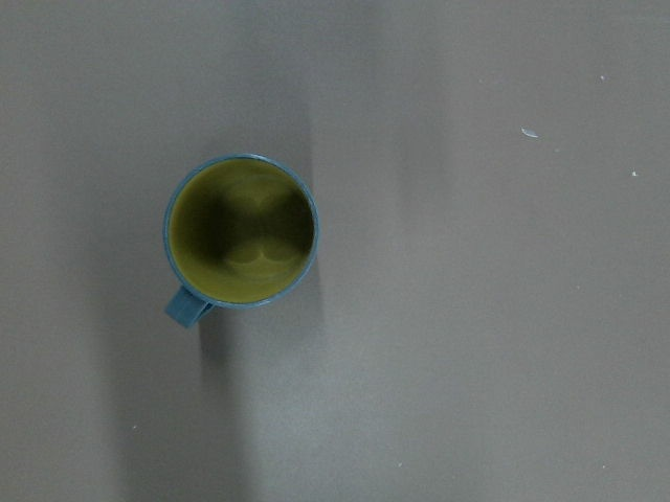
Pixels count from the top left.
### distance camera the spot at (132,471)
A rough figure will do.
0.36 meters

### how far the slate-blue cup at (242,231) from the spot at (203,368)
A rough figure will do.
0.11 meters

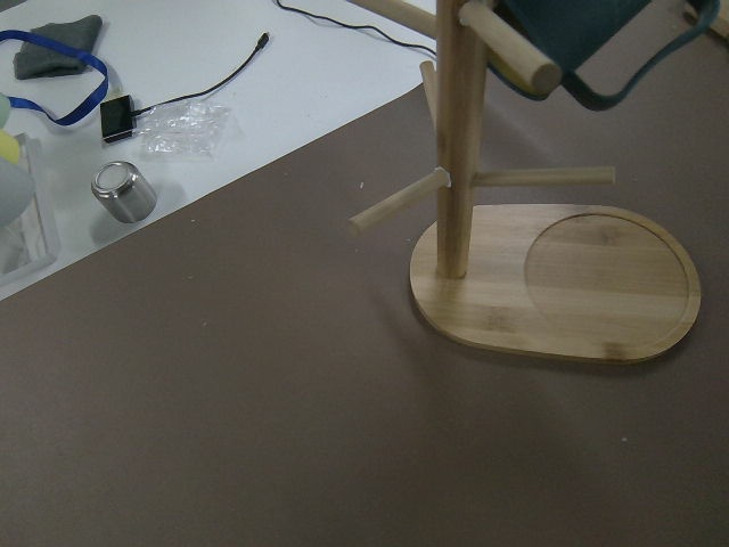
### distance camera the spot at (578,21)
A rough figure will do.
0.23 meters

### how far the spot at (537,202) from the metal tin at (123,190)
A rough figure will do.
0.44 meters

